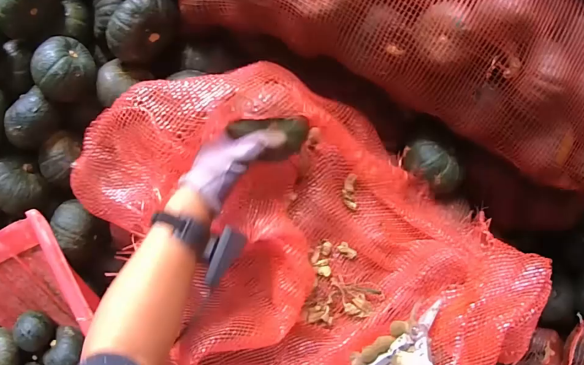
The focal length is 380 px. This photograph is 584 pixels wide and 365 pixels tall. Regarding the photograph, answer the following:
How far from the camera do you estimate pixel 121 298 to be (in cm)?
32.6

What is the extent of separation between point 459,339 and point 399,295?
0.348 feet

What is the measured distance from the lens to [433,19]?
15.38 inches

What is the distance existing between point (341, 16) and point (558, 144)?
0.326m

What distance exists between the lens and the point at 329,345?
0.490 m

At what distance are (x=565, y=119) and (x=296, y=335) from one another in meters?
0.469

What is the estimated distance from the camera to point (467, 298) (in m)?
0.432

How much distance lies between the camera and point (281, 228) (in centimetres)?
44.0

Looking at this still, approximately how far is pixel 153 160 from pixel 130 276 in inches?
6.22

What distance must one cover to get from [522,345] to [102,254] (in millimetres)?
666

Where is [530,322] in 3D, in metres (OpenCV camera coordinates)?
(0.295, 0.179, 0.375)

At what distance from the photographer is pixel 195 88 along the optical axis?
412 millimetres

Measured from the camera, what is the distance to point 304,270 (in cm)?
45.3

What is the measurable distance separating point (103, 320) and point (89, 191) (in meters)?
0.238

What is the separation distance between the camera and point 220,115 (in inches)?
16.76

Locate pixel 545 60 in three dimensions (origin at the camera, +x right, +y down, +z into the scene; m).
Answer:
(0.309, -0.138, 0.361)

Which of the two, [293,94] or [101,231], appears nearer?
[293,94]

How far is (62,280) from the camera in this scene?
43.8 cm

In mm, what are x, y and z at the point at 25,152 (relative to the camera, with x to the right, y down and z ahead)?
(-418, -38, 485)
